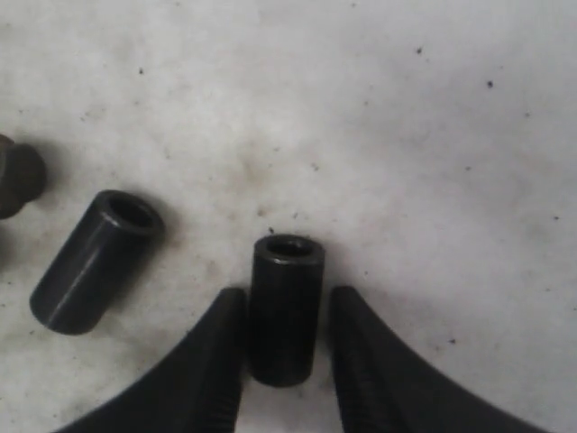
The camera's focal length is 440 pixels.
Give your best guess for how wide the black sleeve near x=287, y=311 is. In centimetres, please.
1.7 cm

Can u tell how long the black sleeve near x=287, y=311 is
A) 11.4 cm
B) 3.8 cm
C) 2.2 cm
D) 6.5 cm
B

Quick one: depth of the counter near x=406, y=135?
A) 11.2 cm
B) 17.9 cm
C) 7.0 cm
D) 4.3 cm
A

